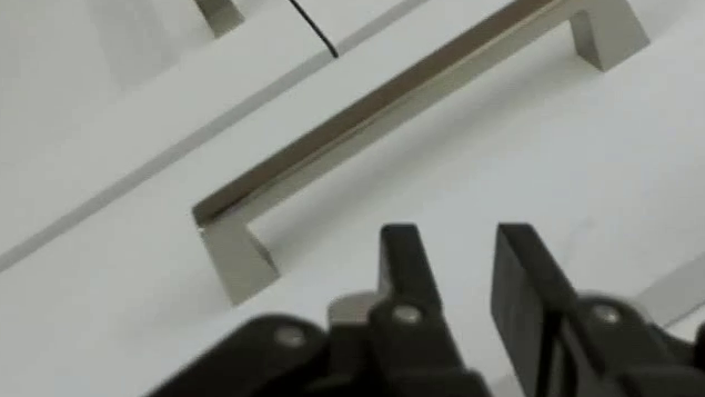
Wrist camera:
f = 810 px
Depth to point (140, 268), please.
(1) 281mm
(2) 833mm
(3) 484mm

1

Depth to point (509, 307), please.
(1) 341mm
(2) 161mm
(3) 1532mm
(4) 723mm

2

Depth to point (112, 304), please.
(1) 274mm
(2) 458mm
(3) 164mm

1

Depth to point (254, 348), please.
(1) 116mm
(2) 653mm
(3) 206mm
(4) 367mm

1

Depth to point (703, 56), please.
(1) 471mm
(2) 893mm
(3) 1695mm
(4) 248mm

4

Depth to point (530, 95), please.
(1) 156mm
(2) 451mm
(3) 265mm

3

